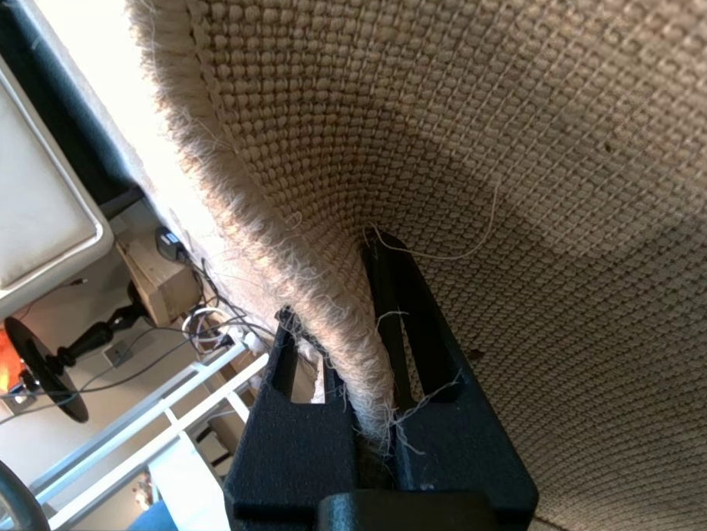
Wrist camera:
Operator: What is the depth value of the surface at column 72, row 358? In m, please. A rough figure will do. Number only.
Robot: 1.61
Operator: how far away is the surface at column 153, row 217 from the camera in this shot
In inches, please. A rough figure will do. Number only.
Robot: 52
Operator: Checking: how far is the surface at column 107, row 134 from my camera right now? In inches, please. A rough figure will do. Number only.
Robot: 49
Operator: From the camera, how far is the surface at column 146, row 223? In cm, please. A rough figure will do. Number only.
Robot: 133
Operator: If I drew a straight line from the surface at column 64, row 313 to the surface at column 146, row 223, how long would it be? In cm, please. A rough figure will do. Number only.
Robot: 67
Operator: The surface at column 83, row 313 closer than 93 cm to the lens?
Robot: No
